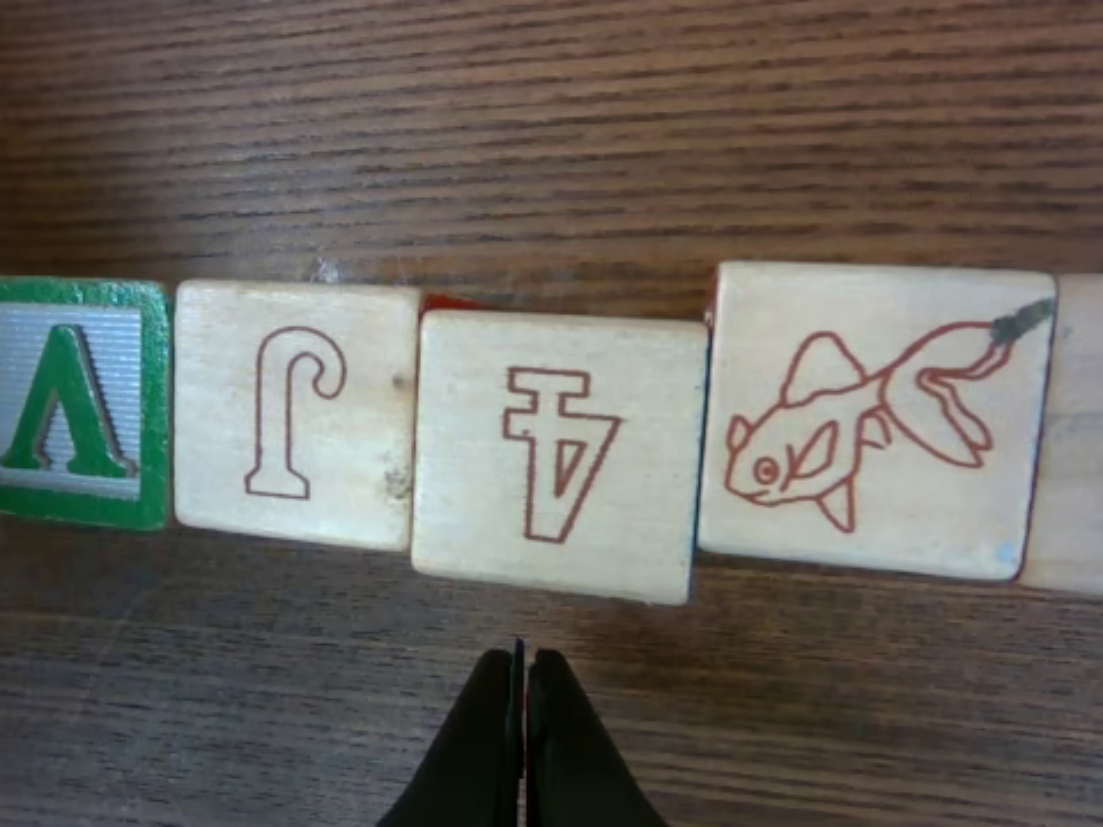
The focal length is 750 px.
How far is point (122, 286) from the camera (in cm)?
8.6
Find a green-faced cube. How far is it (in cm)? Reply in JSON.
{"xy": [67, 400], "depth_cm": 8.9}
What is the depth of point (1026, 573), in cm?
6.9
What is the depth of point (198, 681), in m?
0.12
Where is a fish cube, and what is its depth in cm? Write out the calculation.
Position in the image: (872, 423)
Opposite edges: (709, 406), (1039, 428)
Apparent size = √((1039 - 709)² + (428 - 406)²) = 331 px
Physical size ≈ 3.0 cm
Distance from the camera = focal length × physical size / apparent size = 750 × 3.0 / 331 = 6.8 cm
